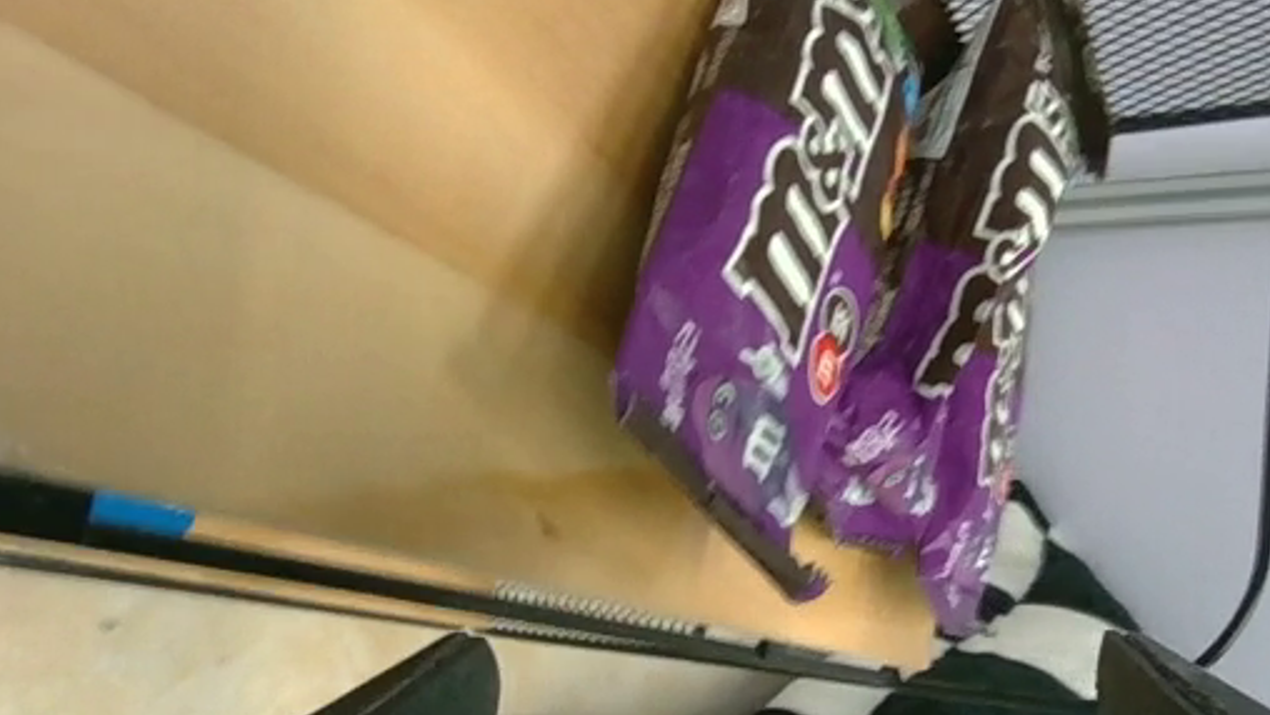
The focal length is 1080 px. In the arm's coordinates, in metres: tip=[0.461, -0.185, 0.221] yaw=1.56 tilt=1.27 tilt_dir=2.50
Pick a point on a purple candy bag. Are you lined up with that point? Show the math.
Purple candy bag: at (763, 258)
Going straight down, the gripper lands at: (10, 598)
Error right in the image ≈ 0.006 m
Error up in the image ≈ 0.056 m
Image right, in the arm's axes = (cos(yaw), sin(yaw)) = (cos(1.56), sin(1.56)) = (0.011, 1.000)
Image up, in the arm's axes = (-sin(yaw), cos(yaw)) = (-1.000, 0.011)
Move = error right × image right + error up × image up = 0.006 × (0.011, 1.000) + 0.056 × (-1.000, 0.011) = (-0.056, 0.007) m
Target = tip + move = (0.461, -0.185) + (-0.056, 0.007) = (0.405, -0.178) m
Length of the move = √((-0.056)² + 0.007²) = 0.056 m
Lined up (within 0.02 m)? 0.056 ≥ 0.02, so no
